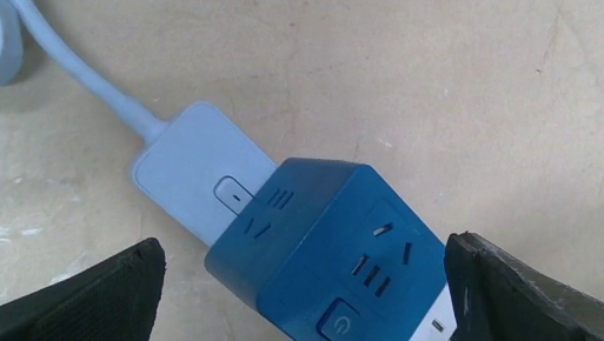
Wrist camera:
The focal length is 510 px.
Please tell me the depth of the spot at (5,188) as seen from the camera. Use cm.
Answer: Depth: 21 cm.
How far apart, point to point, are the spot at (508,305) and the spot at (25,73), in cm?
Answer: I'd say 19 cm.
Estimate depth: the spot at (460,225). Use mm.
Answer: The depth is 291 mm.
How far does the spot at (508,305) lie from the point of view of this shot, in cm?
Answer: Somewhere near 10 cm.
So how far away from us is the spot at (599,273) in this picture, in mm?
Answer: I'd say 344 mm.
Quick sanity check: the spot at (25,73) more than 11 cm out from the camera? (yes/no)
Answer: Yes.
